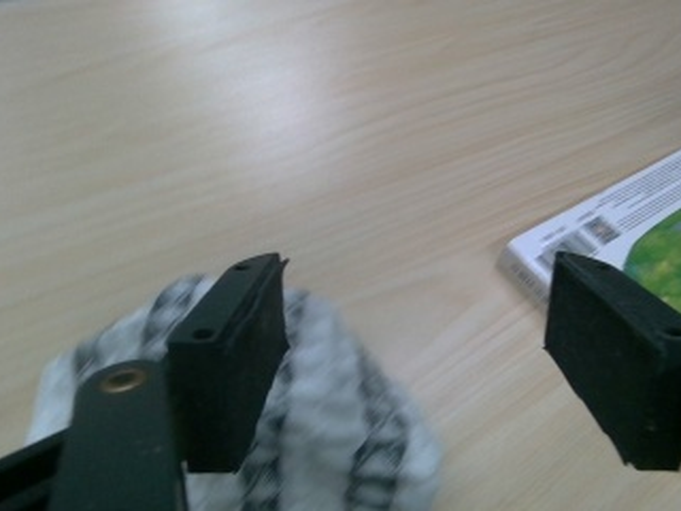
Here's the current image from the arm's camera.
For this image, determine the depth of the book at pixel (665, 213). Answer in millimeters.
Answer: Somewhere near 224 mm.
Tell me how far into the scene pixel (452, 369) sits, measured from the camera. Answer in millimeters.
Answer: 184 mm from the camera.
How far into the scene is pixel (22, 254), counting from the camera? Answer in millimeters.
Answer: It's 208 mm away.
Pixel (407, 45) and pixel (467, 288): which one is nearer to the camera?
Answer: Pixel (467, 288) sits closer.
What distance is there between pixel (643, 348) and the book at pixel (665, 213)? Answer in millimeters.
Answer: I'd say 204 mm.
